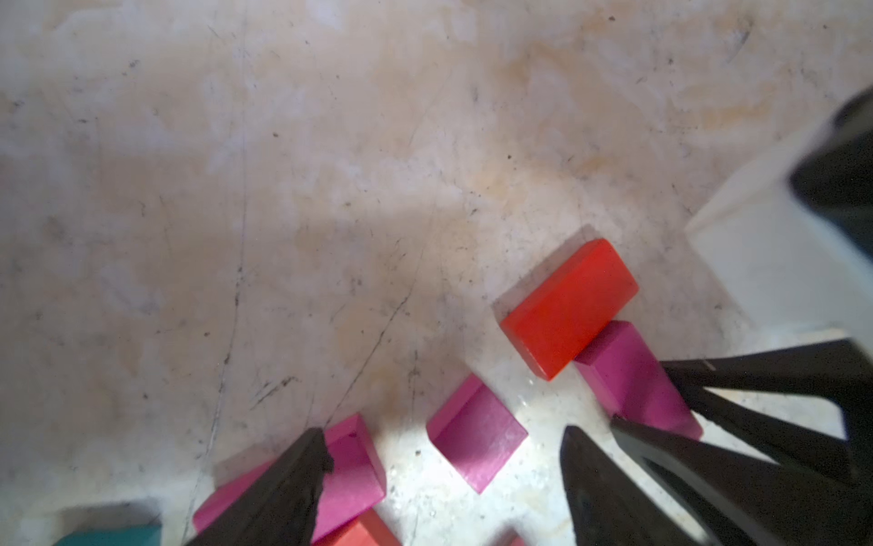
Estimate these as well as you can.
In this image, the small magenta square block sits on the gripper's right.
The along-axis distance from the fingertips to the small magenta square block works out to 18 millimetres.
